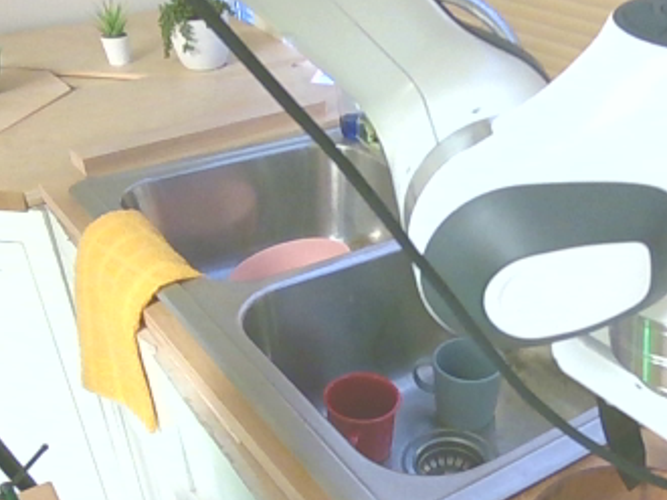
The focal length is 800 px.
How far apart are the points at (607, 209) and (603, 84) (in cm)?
4.8
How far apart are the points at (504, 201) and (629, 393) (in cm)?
21.0
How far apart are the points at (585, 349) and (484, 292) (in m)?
0.187
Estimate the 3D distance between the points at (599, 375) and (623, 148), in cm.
21.1
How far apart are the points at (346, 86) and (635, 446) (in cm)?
30.7
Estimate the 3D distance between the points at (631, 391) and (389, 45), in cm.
24.1
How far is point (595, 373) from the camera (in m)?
0.502
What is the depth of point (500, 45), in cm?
41.1
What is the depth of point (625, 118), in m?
0.308
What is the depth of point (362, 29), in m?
0.369
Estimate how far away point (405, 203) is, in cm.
36.9
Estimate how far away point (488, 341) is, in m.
0.352
